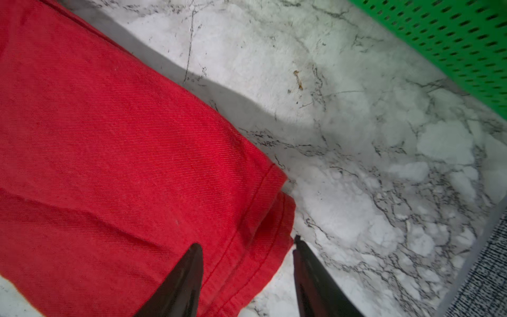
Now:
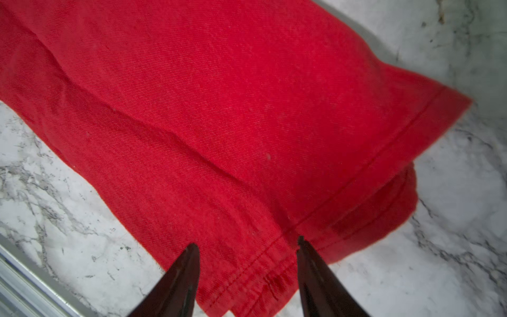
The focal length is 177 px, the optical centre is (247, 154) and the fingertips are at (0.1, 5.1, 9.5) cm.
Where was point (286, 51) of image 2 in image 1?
[175, 133]
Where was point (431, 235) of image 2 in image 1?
[332, 254]
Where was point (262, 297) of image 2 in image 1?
out of view
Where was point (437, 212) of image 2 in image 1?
[332, 234]
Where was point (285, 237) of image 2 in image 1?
[206, 286]
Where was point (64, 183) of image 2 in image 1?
out of view
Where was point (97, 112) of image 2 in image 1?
[6, 207]
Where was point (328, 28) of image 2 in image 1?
[202, 115]
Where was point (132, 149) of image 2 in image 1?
[48, 236]
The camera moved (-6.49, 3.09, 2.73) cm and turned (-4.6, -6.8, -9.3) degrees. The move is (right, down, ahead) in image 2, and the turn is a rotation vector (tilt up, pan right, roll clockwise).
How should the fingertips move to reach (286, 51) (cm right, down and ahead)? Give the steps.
In image 1: (175, 133)
Lens distortion: small
Without the rotation = (175, 133) rotated by (4.6, 6.8, 9.3) degrees = (203, 110)
Parallax in x = 203 - 286 = -83 px
Pixels from centre = 203 - 247 = -44 px
Depth = (focal length × move right - pixels from centre × move ahead) / parallax = (177 × (-6.49) - (-44) × 2.73) / (-83) = (-1148.73 - (-120.12)) / (-83) = -1028.61 / (-83) = 12.4 cm
Right of the camera ≈ 2.7 cm
Down from the camera ≈ -6.7 cm
Offset = (right, down, depth) - fingertips = (2.7, -6.7, 12.4) - (0.1, 5.1, 9.5) = (2.6, -11.8, 2.9) cm
Is that point where the fingertips would close? no
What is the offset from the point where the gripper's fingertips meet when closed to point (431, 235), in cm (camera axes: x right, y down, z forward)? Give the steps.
In image 1: (332, 254)
Lens distortion: small
Without the rotation = (332, 254) rotated by (4.6, 6.8, 9.3) degrees = (338, 255)
Parallax in x = 338 - 431 = -93 px
Pixels from centre = 338 - 247 = 91 px
Depth = (focal length × move right - pixels from centre × move ahead) / parallax = (177 × (-6.49) - 91 × 2.73) / (-93) = (-1148.73 - 248.43) / (-93) = -1397.16 / (-93) = 15.0 cm
Right of the camera ≈ 15.6 cm
Down from the camera ≈ 6.5 cm
Offset = (right, down, depth) - fingertips = (15.6, 6.5, 15.0) - (0.1, 5.1, 9.5) = (15.5, 1.4, 5.5) cm
Is that point where the fingertips would close? no
